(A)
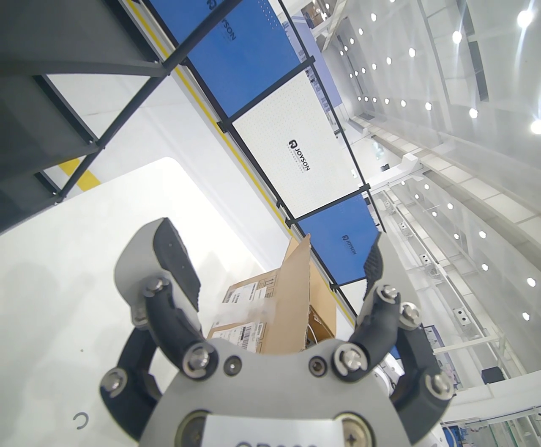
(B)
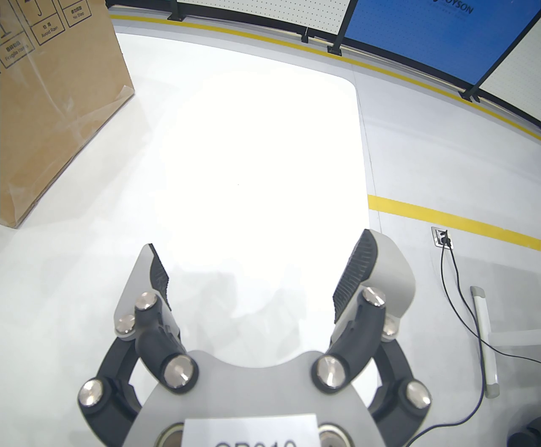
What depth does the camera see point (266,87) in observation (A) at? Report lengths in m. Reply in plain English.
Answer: Around 2.08 meters.
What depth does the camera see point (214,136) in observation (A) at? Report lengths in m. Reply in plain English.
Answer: Maybe 2.15 meters.
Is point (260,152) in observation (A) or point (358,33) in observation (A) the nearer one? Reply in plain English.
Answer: Should be point (260,152) in observation (A).
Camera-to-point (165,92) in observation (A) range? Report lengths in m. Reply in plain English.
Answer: Maybe 1.71 meters.
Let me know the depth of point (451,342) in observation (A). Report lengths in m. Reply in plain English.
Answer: It's about 4.61 meters away.
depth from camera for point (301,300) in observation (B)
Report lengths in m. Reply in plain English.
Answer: Maybe 0.19 meters.
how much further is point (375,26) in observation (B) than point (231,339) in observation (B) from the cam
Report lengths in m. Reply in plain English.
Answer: 1.53 meters farther.
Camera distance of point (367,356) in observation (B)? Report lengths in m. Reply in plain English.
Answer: About 0.06 meters.
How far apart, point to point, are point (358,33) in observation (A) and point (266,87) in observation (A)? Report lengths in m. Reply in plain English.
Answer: That's roughly 5.21 meters.
